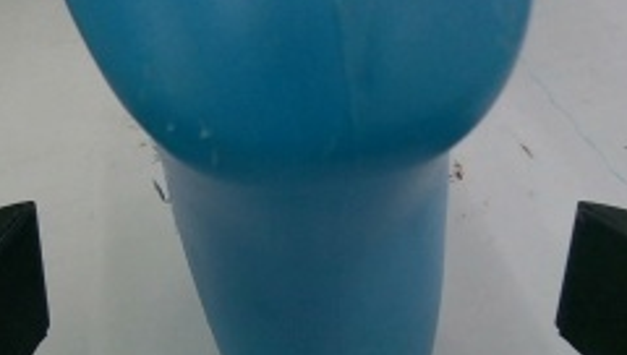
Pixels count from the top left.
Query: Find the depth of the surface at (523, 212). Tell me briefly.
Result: Close to 0.222m.
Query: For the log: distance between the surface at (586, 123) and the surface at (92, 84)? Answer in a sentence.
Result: That's roughly 0.233m.
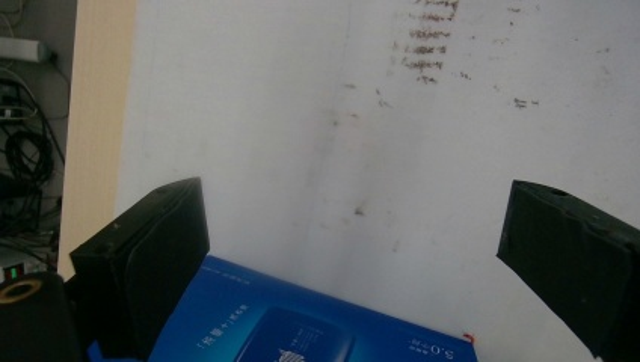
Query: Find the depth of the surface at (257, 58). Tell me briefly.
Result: Close to 0.279m.
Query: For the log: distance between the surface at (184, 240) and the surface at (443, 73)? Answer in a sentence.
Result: That's roughly 0.226m.
